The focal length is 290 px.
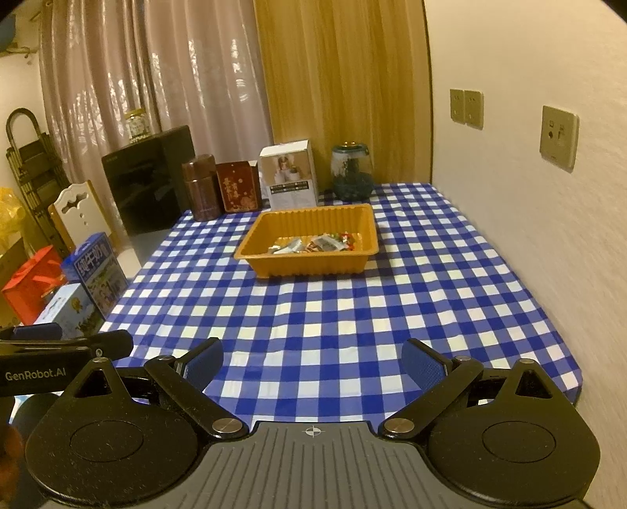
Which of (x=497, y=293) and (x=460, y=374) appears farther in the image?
(x=497, y=293)

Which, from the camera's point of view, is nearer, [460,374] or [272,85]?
[460,374]

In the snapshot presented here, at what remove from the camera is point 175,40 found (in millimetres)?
1218

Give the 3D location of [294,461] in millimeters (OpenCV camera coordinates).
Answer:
(-3, 36, 47)

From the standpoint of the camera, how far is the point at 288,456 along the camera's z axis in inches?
1.90

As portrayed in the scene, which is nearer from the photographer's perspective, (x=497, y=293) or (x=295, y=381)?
(x=295, y=381)

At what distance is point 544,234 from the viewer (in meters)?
0.39

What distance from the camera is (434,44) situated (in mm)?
624

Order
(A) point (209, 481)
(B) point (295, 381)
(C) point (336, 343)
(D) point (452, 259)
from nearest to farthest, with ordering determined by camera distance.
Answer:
1. (A) point (209, 481)
2. (B) point (295, 381)
3. (C) point (336, 343)
4. (D) point (452, 259)

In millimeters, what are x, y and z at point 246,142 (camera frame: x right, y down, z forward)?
(-413, -797, 1667)

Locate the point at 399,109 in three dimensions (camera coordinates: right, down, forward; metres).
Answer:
(0.269, -0.504, 0.792)

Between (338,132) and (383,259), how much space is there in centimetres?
47.8

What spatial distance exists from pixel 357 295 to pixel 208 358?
42.3 cm

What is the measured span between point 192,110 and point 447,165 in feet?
5.00

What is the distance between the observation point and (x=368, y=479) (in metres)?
0.04

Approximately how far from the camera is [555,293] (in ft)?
1.22

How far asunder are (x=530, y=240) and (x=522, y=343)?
0.20 m

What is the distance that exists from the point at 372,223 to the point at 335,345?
0.28m

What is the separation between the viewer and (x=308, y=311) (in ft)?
1.65

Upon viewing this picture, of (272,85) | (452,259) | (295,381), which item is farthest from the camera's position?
(272,85)

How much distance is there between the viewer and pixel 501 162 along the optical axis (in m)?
0.50

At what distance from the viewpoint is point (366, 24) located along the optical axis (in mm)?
631

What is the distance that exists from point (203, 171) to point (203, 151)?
1034 millimetres
